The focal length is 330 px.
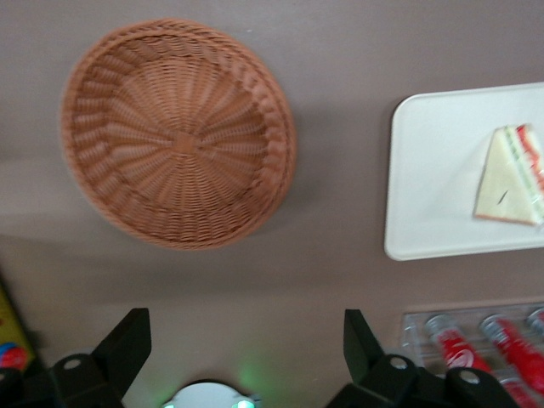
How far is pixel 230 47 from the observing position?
1.198 feet

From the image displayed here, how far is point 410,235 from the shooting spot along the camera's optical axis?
0.542 meters

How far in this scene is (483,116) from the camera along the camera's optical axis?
464 mm

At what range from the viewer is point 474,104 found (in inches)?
17.97

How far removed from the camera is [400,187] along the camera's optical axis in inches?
19.91

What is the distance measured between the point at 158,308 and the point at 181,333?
6.9cm

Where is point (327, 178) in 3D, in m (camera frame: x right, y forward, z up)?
(0.080, 0.497, 0.046)

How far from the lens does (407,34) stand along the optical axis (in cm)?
41.8

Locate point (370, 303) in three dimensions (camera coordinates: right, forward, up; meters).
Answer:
(0.175, 0.602, -0.173)

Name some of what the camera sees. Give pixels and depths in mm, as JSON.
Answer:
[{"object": "sandwich", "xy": [510, 174], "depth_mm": 449}, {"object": "tray", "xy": [433, 170], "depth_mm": 496}]

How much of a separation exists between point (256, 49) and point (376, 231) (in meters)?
0.329

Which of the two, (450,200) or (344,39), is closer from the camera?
(344,39)

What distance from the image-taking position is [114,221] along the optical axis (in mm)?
455

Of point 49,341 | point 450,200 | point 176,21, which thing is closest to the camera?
point 176,21

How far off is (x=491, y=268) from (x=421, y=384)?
0.589m

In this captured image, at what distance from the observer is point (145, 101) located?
430 millimetres

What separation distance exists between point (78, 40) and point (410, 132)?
455mm
